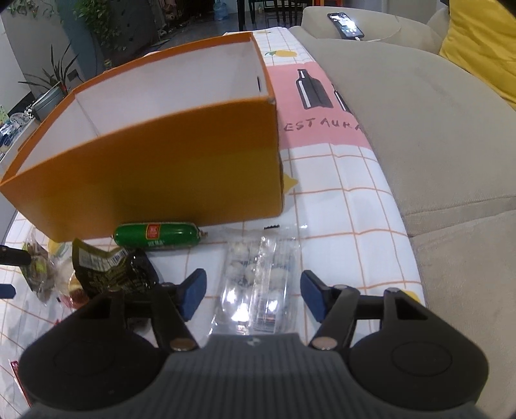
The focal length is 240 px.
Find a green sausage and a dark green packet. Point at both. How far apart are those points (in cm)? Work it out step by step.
Green sausage: at (138, 234), depth ~ 19.4 cm
Dark green packet: at (126, 269), depth ~ 17.3 cm
Difference in the image plane ~ 2.8 cm
Depth difference = 19.4 - 17.3 = 2.1 cm
Total distance = sqrt(difference in the image plane**2 + depth difference**2) = sqrt(2.8**2 + 2.1**2) = 3.5 cm
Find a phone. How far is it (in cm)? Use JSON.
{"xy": [348, 31], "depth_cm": 57.9}
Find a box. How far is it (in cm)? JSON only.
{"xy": [173, 136], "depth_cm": 13.7}
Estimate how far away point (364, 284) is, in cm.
17.0
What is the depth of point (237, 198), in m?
0.190
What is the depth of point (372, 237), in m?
0.191
